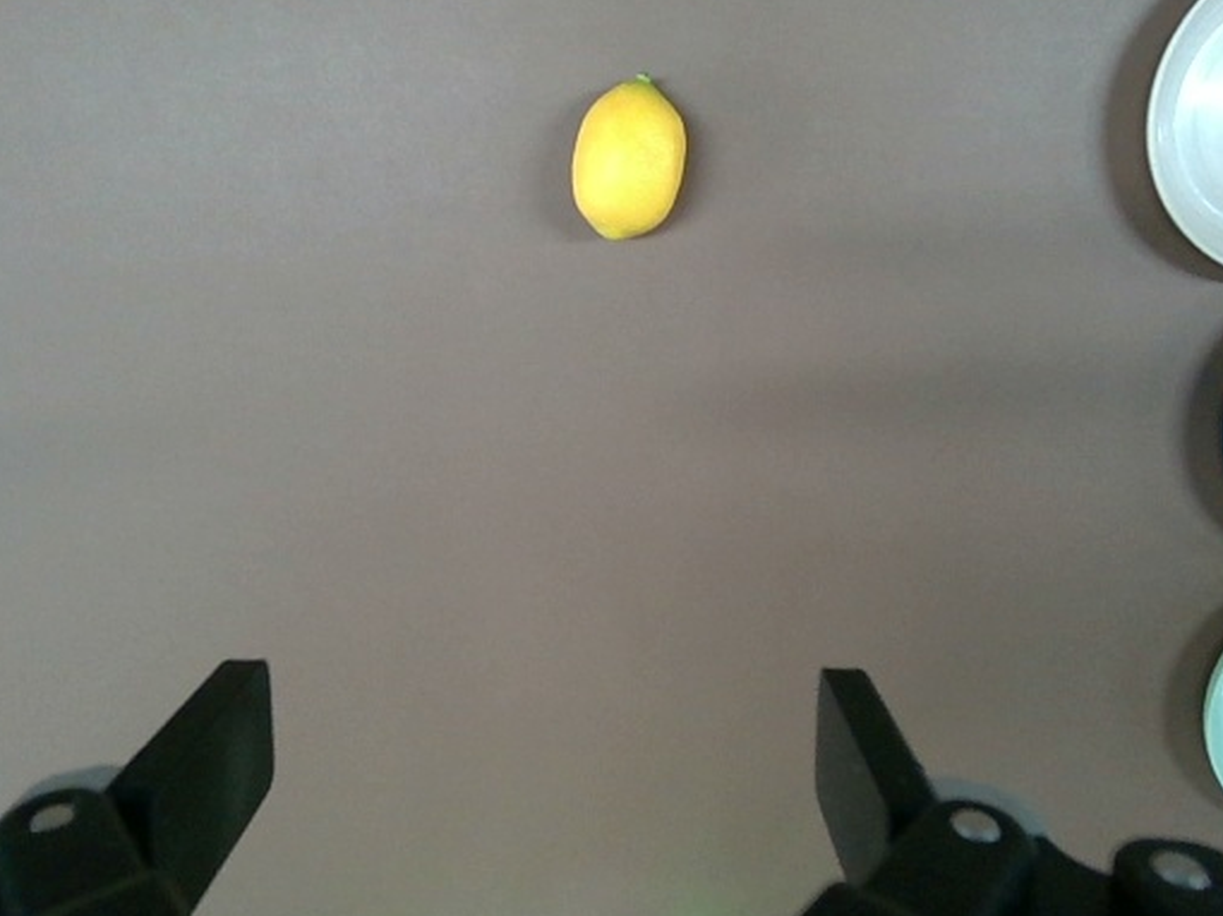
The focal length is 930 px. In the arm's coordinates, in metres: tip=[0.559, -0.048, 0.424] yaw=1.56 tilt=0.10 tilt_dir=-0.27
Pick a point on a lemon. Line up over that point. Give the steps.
Lemon: pixel (631, 142)
Going straight down, the gripper lands at: (604, 340)
Offset right in the image ≈ 0.019 m
Offset up in the image ≈ 0.117 m
Image right, in the arm's axes = (cos(yaw), sin(yaw)) = (cos(1.56), sin(1.56)) = (0.011, 1.000)
Image up, in the arm's axes = (-sin(yaw), cos(yaw)) = (-1.000, 0.011)
Move = offset right * image right + offset up * image up = 0.019 * (0.011, 1.000) + 0.117 * (-1.000, 0.011) = (-0.117, 0.020) m
New position = tip + move = (0.559, -0.048) + (-0.117, 0.020) = (0.442, -0.028) m
Length of the move = sqrt((-0.117)^2 + 0.020^2) = 0.119 m
Lined up already (within 0.02 m)? 0.119 >= 0.02, so no
